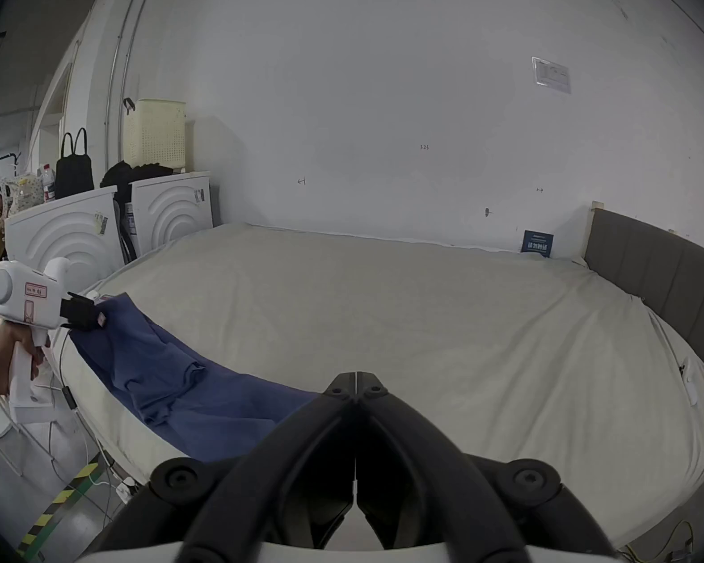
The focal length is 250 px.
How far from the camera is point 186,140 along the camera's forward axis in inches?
54.62

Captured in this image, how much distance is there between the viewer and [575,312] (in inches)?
20.87

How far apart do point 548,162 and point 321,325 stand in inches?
50.37

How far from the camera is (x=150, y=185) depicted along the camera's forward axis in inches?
35.92

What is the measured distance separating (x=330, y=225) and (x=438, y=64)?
3.363 feet

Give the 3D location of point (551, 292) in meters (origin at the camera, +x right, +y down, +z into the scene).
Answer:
(0.635, 0.045, 0.647)

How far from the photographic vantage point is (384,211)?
1.238 meters

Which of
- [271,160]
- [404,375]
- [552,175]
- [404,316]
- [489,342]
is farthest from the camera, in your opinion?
[271,160]

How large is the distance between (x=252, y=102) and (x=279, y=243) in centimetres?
94.7

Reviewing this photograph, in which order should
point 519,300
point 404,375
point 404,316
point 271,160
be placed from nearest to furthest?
point 404,375 < point 404,316 < point 519,300 < point 271,160

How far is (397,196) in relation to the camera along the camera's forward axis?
3.916 feet

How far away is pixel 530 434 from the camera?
0.883 feet

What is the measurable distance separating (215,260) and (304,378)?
64.9 centimetres

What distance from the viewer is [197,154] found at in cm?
140.8

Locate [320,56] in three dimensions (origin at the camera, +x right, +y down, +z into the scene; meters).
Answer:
(-0.172, -1.181, 0.982)

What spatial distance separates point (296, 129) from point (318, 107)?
6.81 inches

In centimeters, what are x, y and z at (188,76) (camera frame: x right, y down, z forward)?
(-120.5, -147.0, 117.4)

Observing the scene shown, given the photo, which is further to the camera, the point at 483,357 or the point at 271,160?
the point at 271,160

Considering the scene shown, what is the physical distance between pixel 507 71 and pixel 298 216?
1369mm

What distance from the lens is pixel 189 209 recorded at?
47.53 inches

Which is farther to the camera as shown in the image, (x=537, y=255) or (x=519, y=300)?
(x=537, y=255)

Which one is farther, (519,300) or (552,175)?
(552,175)

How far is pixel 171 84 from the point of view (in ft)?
4.019
